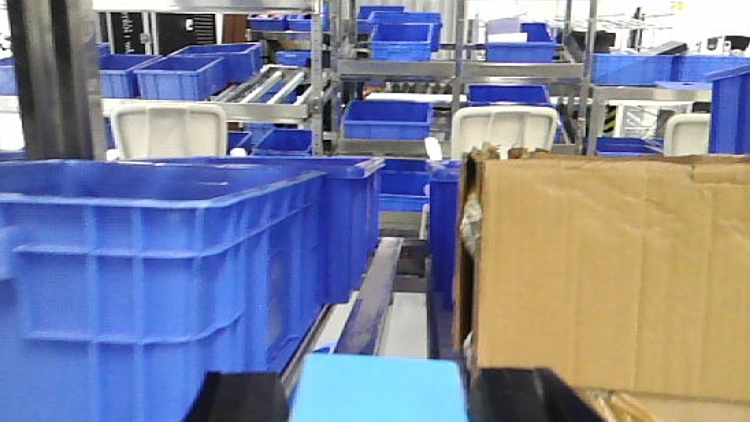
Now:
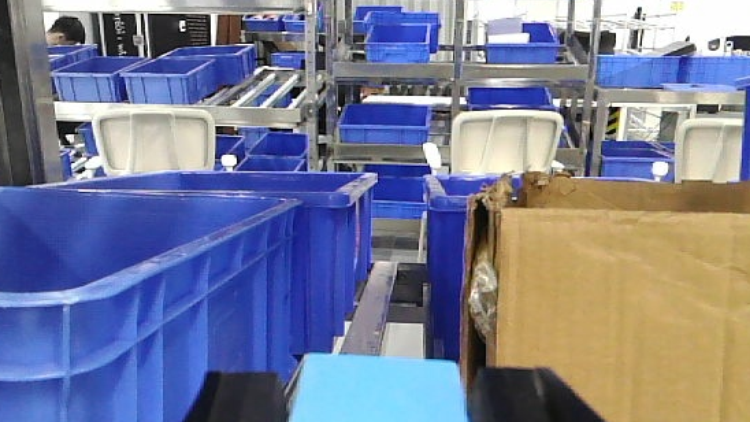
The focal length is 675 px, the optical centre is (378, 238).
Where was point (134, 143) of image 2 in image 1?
[150, 136]
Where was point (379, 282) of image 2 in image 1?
[386, 254]
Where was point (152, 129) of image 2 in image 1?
[167, 123]
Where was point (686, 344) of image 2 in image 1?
[618, 258]
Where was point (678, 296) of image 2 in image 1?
[613, 223]
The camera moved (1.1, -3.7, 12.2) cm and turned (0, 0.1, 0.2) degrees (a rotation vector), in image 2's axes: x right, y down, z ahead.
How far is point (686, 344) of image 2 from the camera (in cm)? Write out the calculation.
Match in image 1: (618, 258)
Lens distortion: small
Corrected for the turn = (618, 258) rotated by (0, -0.1, -0.2) degrees = (617, 257)
Disparity in y = 257 - 344 = -87 px
Pixels from centre = 257 - 238 = 19 px
Depth = (focal length * move down - pixels from centre * move ahead) / disparity = (675 * (-3.7) - 19 * 12.2) / (-87) = (-2497.5 - 231.8) / (-87) = -2729.3 / (-87) = 31.4 cm
